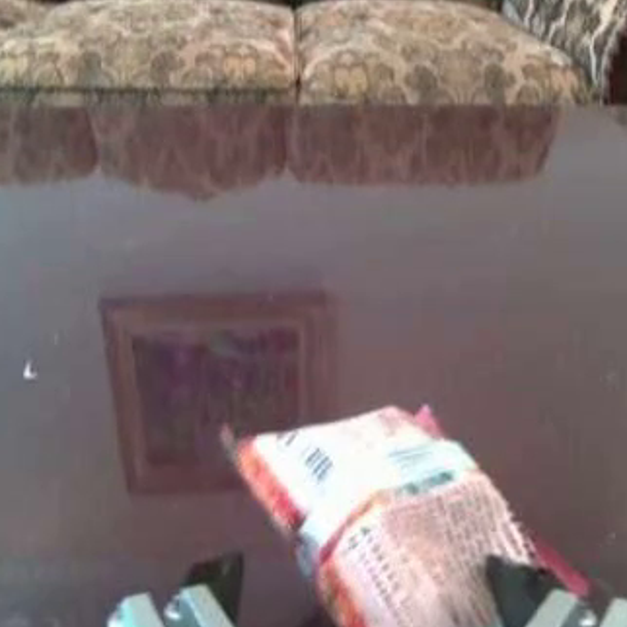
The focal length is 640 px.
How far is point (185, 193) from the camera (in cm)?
53.8
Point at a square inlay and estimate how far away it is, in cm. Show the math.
Pixel: (219, 386)
Opposite edges: (114, 396), (336, 389)
Apparent span = sqrt((336 - 114)^2 + (396 - 389)^2) = 222 px
Actual span: about 12.2 cm
Distance = focal length * actual span / apparent span = 640 * 12.2 / 222 = 35.2 cm
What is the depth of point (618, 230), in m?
0.512
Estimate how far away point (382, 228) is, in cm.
49.8
